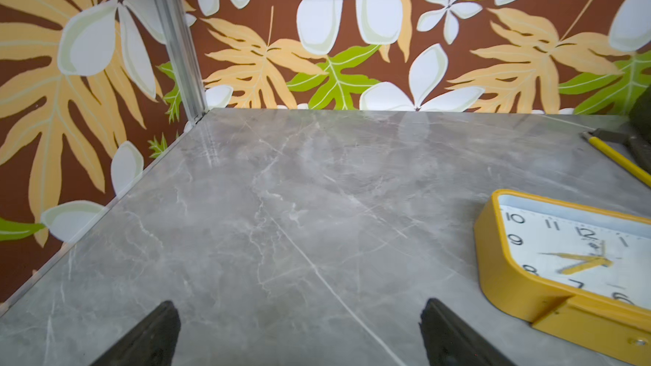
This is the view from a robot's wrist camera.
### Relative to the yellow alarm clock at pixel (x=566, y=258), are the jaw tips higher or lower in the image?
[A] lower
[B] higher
A

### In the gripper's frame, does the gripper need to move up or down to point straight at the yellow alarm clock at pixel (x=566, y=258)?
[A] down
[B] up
A

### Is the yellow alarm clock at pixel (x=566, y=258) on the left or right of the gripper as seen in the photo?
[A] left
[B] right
B

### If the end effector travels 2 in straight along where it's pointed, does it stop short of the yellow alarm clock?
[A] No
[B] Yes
B

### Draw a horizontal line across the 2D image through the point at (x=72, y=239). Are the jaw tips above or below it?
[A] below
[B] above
A

